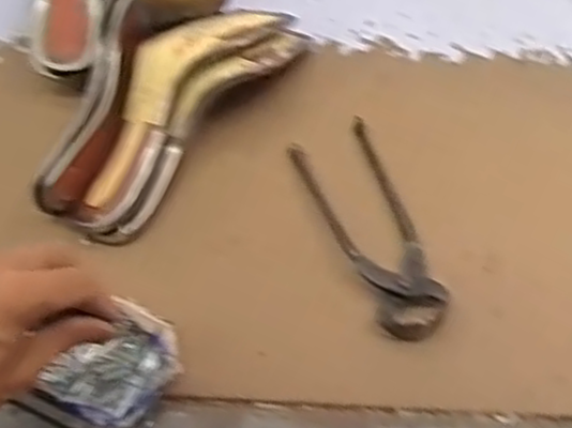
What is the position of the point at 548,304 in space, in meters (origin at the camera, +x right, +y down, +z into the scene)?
(0.168, 0.058, 0.492)

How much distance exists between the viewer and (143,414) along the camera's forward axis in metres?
0.47

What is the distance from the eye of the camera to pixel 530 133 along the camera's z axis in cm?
55.5

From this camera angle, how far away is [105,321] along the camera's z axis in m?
0.46

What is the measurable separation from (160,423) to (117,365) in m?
0.05

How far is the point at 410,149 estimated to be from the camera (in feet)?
1.83

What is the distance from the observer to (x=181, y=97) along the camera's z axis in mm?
566

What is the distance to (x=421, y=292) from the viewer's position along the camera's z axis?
48.7cm

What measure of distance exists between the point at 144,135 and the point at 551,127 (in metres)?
0.29

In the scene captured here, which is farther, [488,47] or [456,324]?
[488,47]

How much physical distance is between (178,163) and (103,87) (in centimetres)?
7.1

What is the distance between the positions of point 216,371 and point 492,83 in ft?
0.96

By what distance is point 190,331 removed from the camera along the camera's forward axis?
1.677ft

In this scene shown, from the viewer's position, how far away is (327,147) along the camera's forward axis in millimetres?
567

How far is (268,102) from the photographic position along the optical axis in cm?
58.2

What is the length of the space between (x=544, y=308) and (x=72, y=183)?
32.3cm

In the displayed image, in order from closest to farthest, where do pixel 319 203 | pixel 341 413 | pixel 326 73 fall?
pixel 341 413
pixel 319 203
pixel 326 73

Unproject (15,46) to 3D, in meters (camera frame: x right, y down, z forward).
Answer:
(-0.209, -0.130, 0.647)

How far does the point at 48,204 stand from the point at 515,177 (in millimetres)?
316

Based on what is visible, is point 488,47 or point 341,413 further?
point 488,47

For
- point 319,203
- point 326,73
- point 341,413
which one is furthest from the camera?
point 326,73

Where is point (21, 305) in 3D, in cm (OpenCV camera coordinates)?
(-12.5, 4.4, 39.5)

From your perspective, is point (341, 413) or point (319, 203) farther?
point (319, 203)
